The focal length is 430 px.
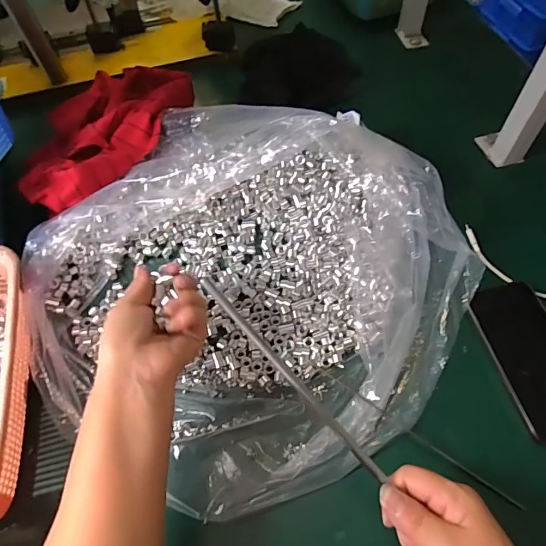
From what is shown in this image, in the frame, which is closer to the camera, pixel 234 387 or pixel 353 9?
pixel 234 387

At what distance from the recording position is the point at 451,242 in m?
0.455

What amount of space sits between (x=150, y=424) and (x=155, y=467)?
0.031 m

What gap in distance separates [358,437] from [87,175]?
41.4cm

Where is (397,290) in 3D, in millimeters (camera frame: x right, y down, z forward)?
(135, 19, 464)

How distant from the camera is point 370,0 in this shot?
0.719 m

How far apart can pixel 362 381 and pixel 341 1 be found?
696mm

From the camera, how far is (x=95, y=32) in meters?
0.694

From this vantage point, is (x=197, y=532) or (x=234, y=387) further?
(x=234, y=387)

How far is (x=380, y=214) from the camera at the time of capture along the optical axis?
48.4cm

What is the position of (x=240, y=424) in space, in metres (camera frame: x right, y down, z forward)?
(-0.031, 0.147, 0.413)

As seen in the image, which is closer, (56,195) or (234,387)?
(234,387)

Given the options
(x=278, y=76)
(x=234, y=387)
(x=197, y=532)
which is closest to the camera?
(x=197, y=532)

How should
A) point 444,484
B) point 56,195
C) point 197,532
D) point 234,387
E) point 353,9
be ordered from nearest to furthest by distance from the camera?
point 444,484, point 197,532, point 234,387, point 56,195, point 353,9

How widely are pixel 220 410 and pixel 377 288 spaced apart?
210mm

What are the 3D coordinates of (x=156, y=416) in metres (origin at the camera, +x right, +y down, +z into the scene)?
(-0.090, 0.110, 0.327)

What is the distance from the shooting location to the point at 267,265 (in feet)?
1.656

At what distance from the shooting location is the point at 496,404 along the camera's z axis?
16.37 inches

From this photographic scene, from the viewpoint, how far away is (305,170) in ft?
1.754

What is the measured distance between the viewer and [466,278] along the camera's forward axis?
1.453 feet

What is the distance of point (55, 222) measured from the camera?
517mm

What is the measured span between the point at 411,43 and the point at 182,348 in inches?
24.97

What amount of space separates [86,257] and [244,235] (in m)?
0.193
